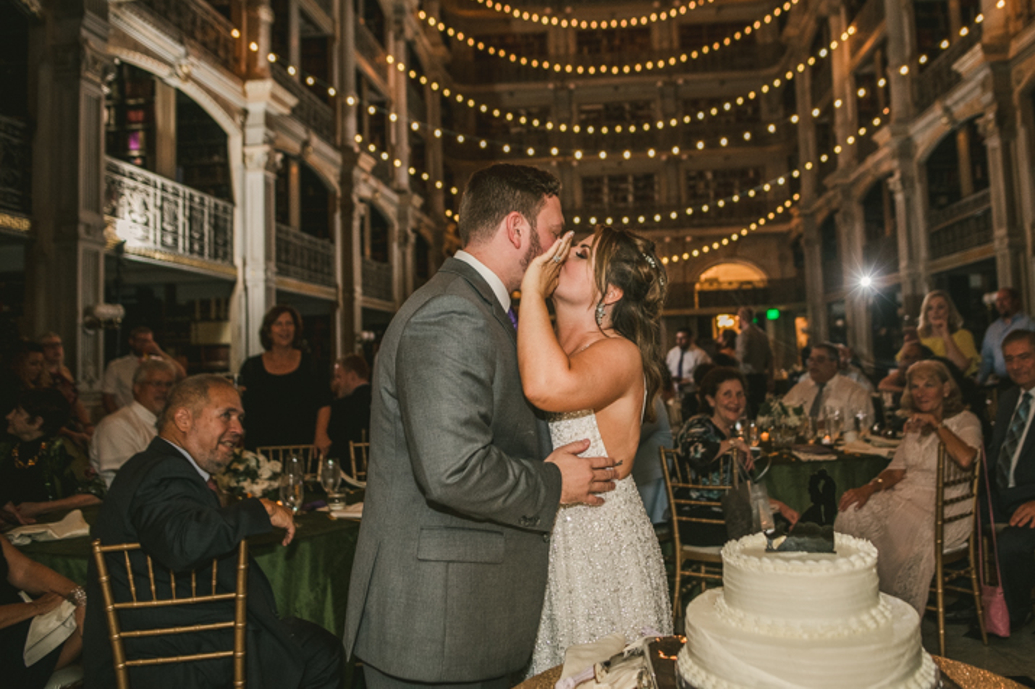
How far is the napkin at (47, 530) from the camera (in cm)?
313.5
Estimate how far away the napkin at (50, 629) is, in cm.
252.4
